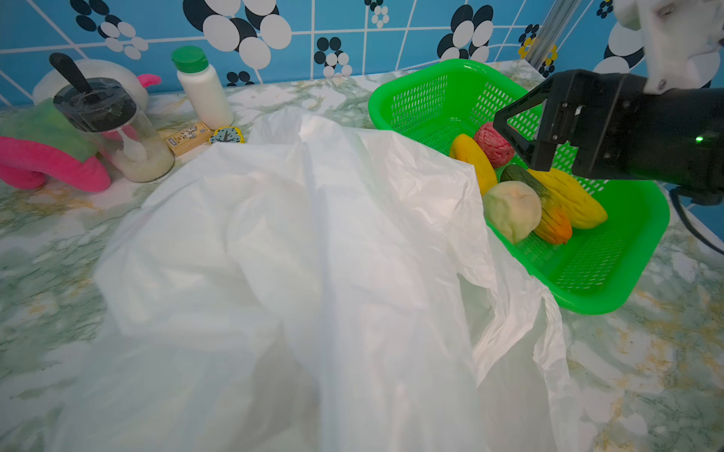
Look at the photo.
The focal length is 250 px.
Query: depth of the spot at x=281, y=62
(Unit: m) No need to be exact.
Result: about 0.53 m
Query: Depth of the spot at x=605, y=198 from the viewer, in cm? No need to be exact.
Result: about 38 cm
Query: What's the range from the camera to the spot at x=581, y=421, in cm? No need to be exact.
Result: about 27 cm
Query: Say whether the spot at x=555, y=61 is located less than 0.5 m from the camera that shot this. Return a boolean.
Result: false
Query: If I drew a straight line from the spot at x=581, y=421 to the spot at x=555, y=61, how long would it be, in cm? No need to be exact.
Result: about 79 cm
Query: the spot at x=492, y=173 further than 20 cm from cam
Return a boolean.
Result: true
